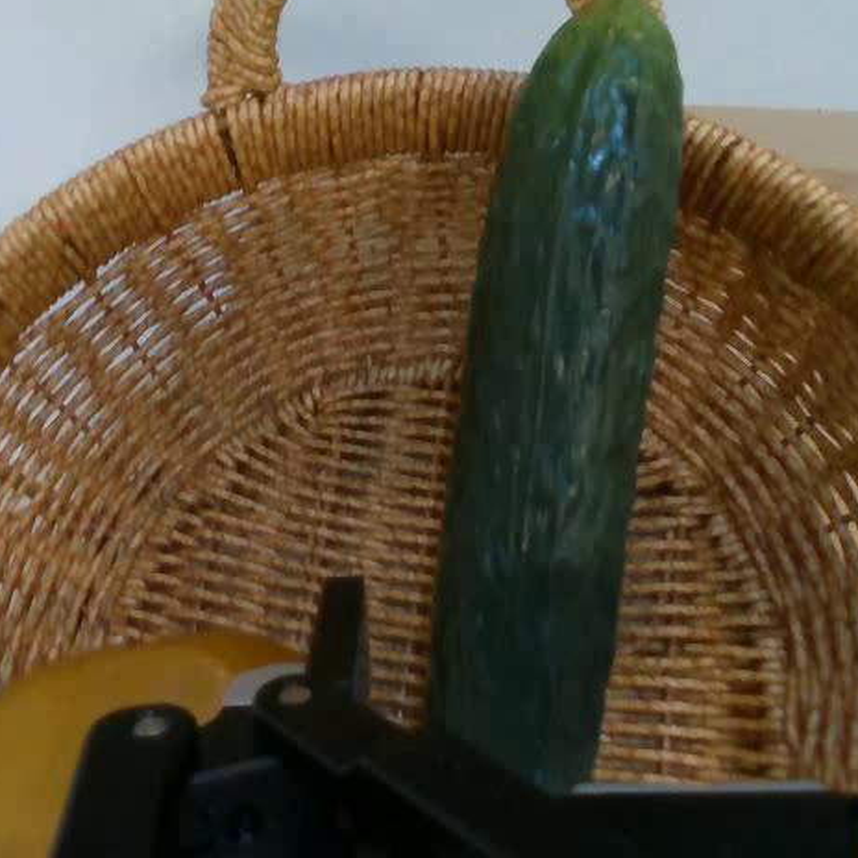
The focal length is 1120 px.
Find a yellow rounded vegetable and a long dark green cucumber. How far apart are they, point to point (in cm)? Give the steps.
Yellow rounded vegetable: at (60, 749), depth ≈ 22.9 cm
Long dark green cucumber: at (559, 416), depth ≈ 21.8 cm
Gap in the image plane ≈ 12.1 cm
Depth gap = 22.9 - 21.8 = 1.1 cm
Distance = √(gap in the image plane² + depth gap²) = √(12.1² + 1.1²) = 12.1 cm
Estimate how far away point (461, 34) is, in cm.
39.1
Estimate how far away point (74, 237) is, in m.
0.27
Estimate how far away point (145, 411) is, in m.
0.31
